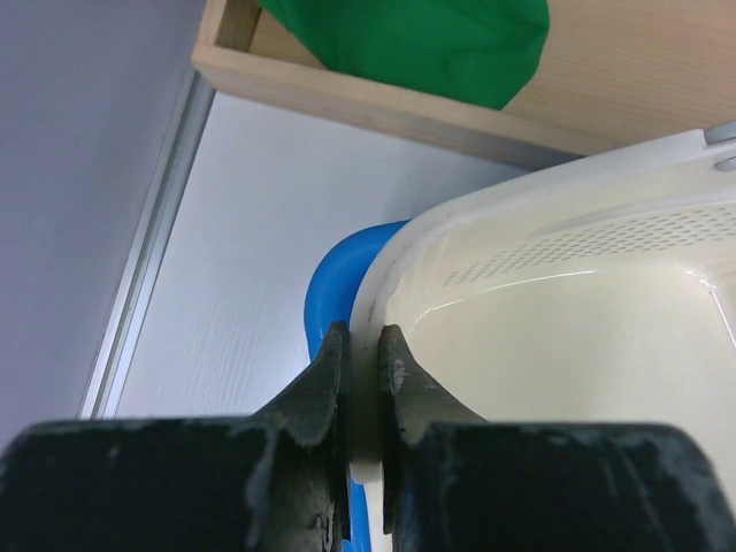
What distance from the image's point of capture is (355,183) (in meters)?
0.345

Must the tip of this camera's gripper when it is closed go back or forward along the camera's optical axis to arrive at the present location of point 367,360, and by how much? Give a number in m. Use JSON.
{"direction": "back", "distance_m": 0.021}

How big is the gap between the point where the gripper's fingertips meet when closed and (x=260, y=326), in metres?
0.213

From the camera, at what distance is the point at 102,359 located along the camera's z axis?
0.377 meters

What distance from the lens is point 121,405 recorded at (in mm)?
351

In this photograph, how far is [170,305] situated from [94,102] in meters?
0.158

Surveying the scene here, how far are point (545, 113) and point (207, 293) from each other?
0.958 feet

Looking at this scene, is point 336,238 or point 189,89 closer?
point 336,238

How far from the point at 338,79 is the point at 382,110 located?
0.116 ft

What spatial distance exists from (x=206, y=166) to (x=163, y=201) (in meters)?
0.054

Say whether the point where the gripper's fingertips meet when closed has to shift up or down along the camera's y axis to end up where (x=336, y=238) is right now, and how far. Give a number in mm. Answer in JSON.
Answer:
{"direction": "up", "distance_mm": 47}

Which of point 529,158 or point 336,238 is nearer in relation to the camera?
point 529,158

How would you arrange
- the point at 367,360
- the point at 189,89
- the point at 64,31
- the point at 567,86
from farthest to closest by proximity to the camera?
the point at 189,89, the point at 567,86, the point at 64,31, the point at 367,360

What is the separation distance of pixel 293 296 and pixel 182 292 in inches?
3.53

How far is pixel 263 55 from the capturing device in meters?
0.351

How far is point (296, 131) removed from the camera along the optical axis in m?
0.351

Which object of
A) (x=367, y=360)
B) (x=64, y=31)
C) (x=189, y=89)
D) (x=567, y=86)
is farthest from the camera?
(x=189, y=89)

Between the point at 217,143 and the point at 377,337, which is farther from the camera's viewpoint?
the point at 217,143

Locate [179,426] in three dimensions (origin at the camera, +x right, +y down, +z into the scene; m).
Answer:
(-0.015, 0.012, 0.034)

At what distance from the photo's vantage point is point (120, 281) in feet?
1.281

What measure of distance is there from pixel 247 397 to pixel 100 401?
133 millimetres

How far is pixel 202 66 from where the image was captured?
312 millimetres

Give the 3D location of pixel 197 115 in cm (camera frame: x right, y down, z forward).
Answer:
(-14.7, -13.2, 36.9)

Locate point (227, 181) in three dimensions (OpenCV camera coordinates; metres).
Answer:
(-0.117, -0.074, 0.353)

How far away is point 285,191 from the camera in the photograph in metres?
0.349

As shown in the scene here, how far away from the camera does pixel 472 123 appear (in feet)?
0.956

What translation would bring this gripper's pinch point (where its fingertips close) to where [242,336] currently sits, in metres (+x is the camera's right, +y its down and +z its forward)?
(-0.100, 0.028, 0.195)
